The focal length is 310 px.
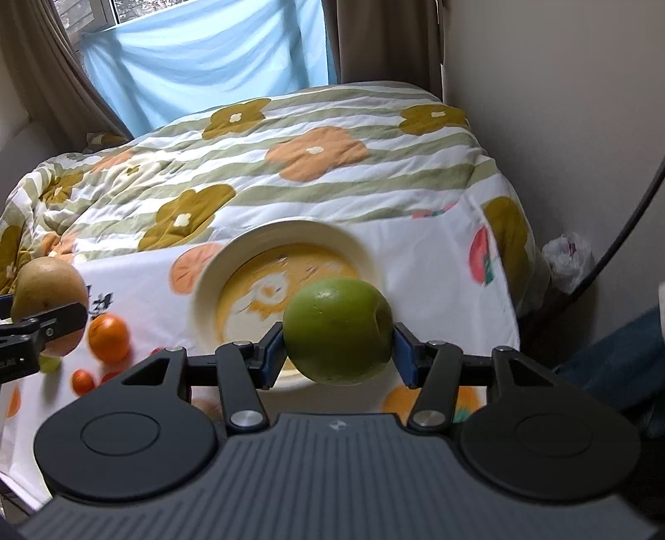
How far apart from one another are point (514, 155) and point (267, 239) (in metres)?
0.887

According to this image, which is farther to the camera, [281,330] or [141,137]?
[141,137]

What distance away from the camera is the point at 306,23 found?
3.892ft

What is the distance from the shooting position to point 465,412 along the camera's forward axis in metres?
0.229

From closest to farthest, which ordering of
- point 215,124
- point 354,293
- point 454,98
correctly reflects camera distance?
point 354,293 < point 215,124 < point 454,98

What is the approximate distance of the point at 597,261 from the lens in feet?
1.822

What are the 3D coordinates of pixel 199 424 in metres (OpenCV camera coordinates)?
(-0.028, 0.034, 0.052)

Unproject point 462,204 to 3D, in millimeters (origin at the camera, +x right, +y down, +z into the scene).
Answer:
(156, -64, 359)

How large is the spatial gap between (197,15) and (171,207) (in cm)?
106.6

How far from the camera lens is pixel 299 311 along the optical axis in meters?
0.121

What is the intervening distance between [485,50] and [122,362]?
1.249m

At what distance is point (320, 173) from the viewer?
2.591 feet

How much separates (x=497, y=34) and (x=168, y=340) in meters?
1.138

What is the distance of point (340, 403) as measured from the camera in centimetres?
25.3

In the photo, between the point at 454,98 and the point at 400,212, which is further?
the point at 454,98

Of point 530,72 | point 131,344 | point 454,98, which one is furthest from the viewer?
point 454,98

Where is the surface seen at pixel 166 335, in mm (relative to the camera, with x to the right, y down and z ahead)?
(-199, 93, 314)

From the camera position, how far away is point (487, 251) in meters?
0.299

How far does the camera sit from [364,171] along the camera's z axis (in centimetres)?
77.7

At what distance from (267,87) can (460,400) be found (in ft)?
5.256

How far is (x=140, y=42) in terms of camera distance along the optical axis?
105.1cm

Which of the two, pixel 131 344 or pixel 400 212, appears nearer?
pixel 131 344

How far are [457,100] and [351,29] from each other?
21.98 inches
